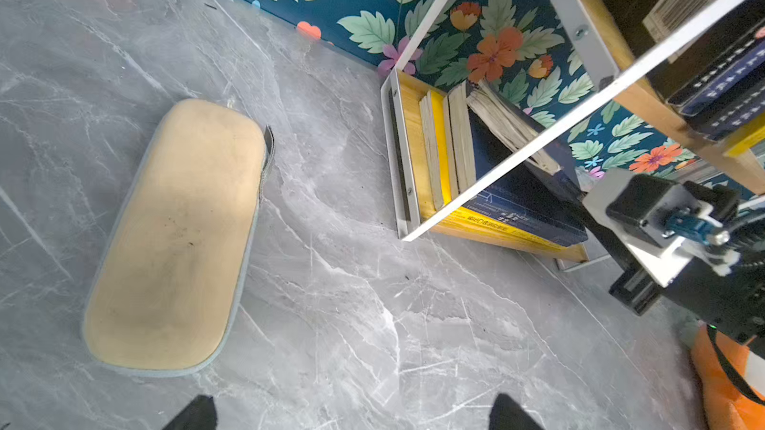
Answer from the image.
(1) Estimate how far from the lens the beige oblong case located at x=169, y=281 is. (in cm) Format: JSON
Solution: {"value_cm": 17.6}
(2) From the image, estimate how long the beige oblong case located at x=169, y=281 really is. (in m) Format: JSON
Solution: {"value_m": 0.170}
